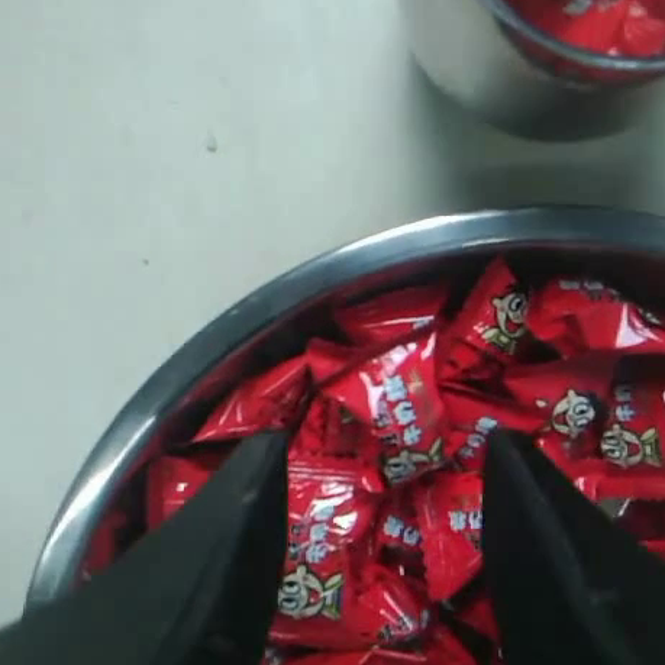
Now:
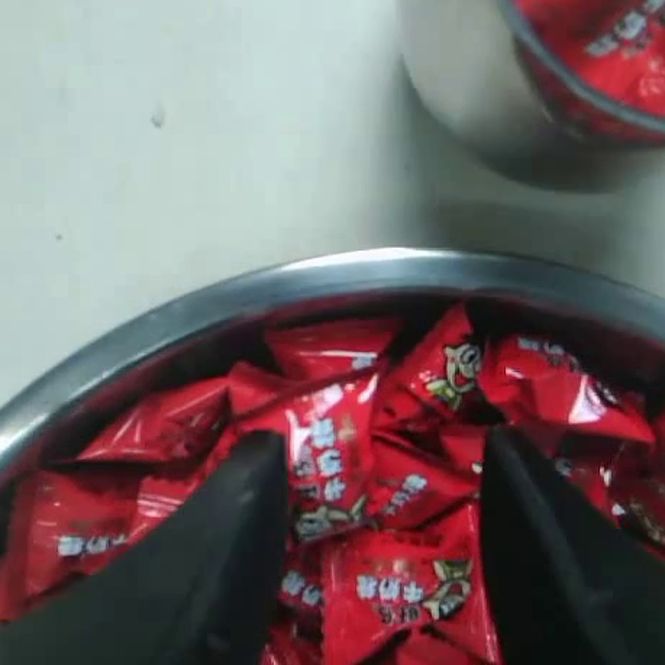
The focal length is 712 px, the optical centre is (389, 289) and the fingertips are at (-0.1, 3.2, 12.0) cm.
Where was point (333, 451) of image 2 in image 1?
[406, 403]
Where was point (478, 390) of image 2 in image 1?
[529, 332]
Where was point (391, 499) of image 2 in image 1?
[467, 441]
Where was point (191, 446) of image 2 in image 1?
[286, 419]
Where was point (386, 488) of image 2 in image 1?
[460, 432]
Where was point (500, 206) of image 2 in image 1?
[526, 163]
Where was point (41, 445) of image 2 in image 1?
[158, 437]
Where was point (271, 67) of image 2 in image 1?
[302, 82]
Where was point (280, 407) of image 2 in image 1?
[354, 372]
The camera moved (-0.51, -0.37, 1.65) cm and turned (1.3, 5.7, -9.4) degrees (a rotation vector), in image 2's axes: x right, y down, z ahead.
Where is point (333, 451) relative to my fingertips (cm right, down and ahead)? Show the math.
Same point in image 1: (406, 403)
Lens distortion: small
Without the rotation = (406, 403) rotated by (-1.3, -5.7, 9.4) degrees = (315, 415)
Disparity in y = 415 - 451 = -36 px
Pixels from centre = 415 - 289 = 126 px
Depth = (focal length * move down - pixels from centre * move ahead) / disparity = (712 * (-0.37) - 126 * 1.65) / (-36) = (-263.44 - 207.9) / (-36) = -471.34 / (-36) = 13.1 cm
Right of the camera = (x - centre x) * depth / focal length = (333 - 389) * 13.1 / 712 = -1.0 cm
Down from the camera = (y - centre y) * depth / focal length = (451 - 289) * 13.1 / 712 = 3.0 cm
Offset = (right, down, depth) - fingertips = (-1.0, 3.0, 13.1) - (-0.1, 3.2, 12.0) = (-0.9, -0.2, 1.1) cm
Would the fingertips close on that exact spot? maybe
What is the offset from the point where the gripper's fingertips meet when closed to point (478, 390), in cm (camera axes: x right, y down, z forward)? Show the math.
Same point in image 1: (529, 332)
Lens distortion: small
Without the rotation = (529, 332) rotated by (-1.3, -5.7, 9.4) degrees = (447, 364)
Disparity in x = 447 - 478 = -31 px
Pixels from centre = 447 - 389 = 58 px
Depth = (focal length * move right - pixels from centre * move ahead) / disparity = (712 * (-0.51) - 58 * 1.65) / (-31) = (-363.12 - 95.7) / (-31) = -458.82 / (-31) = 14.8 cm
Right of the camera = (x - centre x) * depth / focal length = (478 - 389) * 14.8 / 712 = 1.9 cm
Down from the camera = (y - centre y) * depth / focal length = (390 - 289) * 14.8 / 712 = 2.1 cm
Offset = (right, down, depth) - fingertips = (1.9, 2.1, 14.8) - (-0.1, 3.2, 12.0) = (2.0, -1.1, 2.8) cm
Would the fingertips close on that exact spot? no
